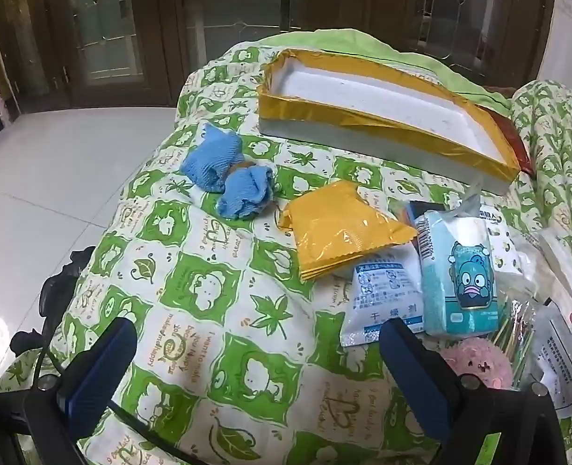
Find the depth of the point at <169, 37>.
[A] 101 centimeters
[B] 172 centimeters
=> [A]
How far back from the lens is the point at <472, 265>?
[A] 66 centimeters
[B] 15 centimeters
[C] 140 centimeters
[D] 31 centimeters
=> [B]
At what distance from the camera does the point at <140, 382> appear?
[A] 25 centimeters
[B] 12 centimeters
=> [B]
